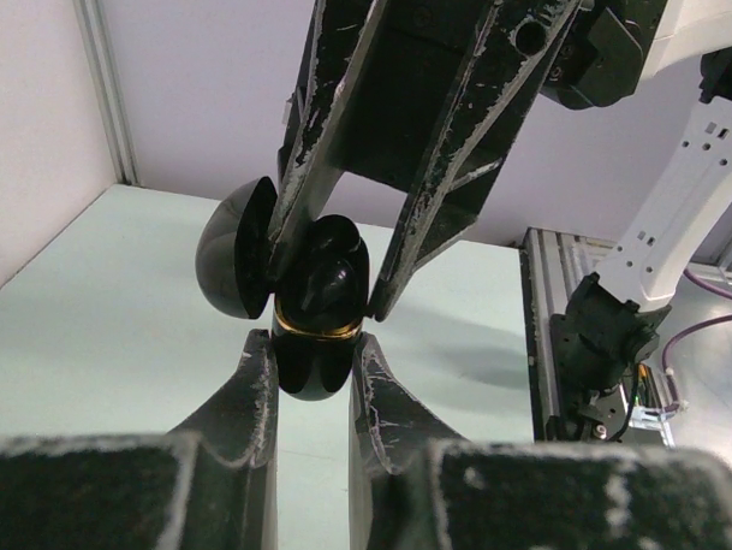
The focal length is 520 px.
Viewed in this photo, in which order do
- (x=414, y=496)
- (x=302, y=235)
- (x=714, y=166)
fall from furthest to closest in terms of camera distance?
(x=714, y=166) > (x=302, y=235) > (x=414, y=496)

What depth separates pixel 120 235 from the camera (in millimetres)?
780

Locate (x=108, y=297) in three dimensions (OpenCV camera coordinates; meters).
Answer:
(-0.348, 0.031, 0.674)

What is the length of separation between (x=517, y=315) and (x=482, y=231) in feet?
0.732

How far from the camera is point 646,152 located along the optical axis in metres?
0.777

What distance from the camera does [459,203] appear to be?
179 mm

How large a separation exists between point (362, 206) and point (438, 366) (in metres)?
0.355

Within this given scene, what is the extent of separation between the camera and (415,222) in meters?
0.126

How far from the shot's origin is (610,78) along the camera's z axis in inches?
10.17

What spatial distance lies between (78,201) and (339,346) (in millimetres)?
848

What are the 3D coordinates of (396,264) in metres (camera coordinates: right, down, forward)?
(0.007, -0.003, 0.125)

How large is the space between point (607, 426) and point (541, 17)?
1.795 feet

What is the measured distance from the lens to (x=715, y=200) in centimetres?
45.9

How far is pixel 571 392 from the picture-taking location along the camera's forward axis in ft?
1.996

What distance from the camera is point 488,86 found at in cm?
13.5

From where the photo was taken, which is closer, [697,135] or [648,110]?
[697,135]

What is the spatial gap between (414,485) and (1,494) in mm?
26

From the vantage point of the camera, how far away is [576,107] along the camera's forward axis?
28.0cm

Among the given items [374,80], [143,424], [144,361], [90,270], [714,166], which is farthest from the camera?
[90,270]

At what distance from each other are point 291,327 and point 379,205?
2.562ft

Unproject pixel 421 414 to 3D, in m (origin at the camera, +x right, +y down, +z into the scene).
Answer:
(0.009, 0.023, 0.087)

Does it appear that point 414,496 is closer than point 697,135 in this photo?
Yes

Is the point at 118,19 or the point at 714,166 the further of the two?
the point at 118,19
